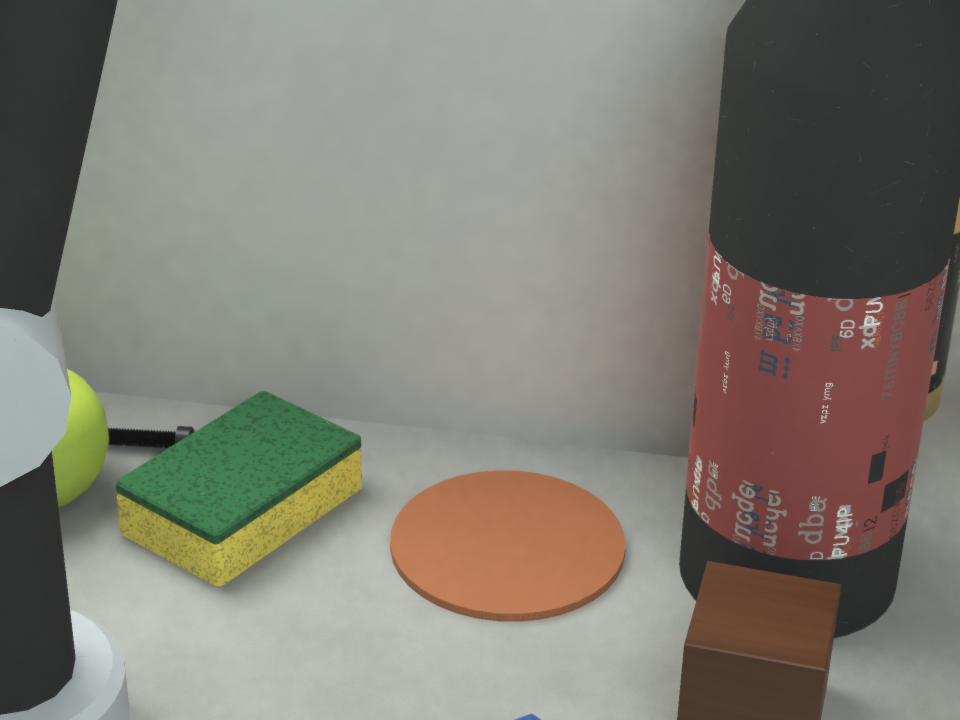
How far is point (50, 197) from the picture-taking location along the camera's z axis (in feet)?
1.988

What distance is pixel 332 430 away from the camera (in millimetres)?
859

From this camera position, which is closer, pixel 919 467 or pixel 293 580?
pixel 293 580

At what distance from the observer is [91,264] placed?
0.896 m

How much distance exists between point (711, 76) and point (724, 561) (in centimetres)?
19.0

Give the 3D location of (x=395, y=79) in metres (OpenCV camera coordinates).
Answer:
(-0.034, -0.114, 0.823)

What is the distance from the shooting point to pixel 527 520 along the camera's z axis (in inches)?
33.41

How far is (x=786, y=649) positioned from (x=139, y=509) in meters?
0.272

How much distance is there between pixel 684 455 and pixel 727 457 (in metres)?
0.132

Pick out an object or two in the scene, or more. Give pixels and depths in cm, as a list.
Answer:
- block (758, 646): 71.3 cm
- coaster (507, 545): 83.4 cm

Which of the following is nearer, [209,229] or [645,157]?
[645,157]

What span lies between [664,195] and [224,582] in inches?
9.33

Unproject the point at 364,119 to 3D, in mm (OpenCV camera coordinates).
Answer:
(-47, -99, 835)

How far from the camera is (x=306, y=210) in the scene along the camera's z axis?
863 millimetres

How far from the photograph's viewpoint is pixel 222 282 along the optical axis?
2.918ft

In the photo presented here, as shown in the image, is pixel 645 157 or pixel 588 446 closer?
pixel 645 157

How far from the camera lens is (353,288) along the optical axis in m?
0.879

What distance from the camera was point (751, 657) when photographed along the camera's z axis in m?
0.709
